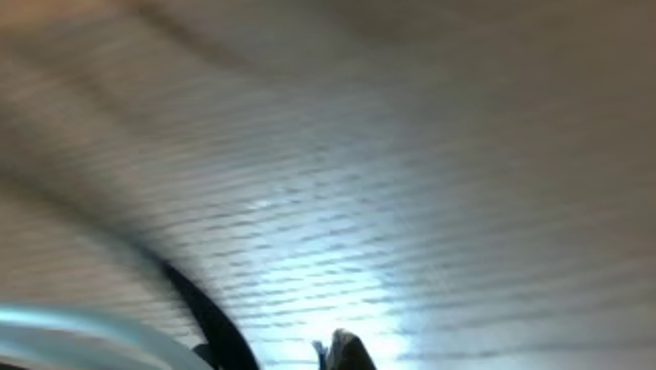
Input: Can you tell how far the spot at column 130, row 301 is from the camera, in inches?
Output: Estimated at 11.2in.
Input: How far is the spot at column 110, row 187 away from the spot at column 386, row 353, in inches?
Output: Straight line: 5.3in.
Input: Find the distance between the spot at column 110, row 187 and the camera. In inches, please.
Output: Estimated at 10.5in.
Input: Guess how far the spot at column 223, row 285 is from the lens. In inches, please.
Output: I'd estimate 10.7in.
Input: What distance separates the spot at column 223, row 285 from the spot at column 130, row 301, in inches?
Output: Looks like 1.8in.
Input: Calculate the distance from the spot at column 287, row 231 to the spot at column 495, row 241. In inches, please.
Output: It's about 3.1in.
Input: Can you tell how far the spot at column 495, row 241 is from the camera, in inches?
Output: That's 9.8in.
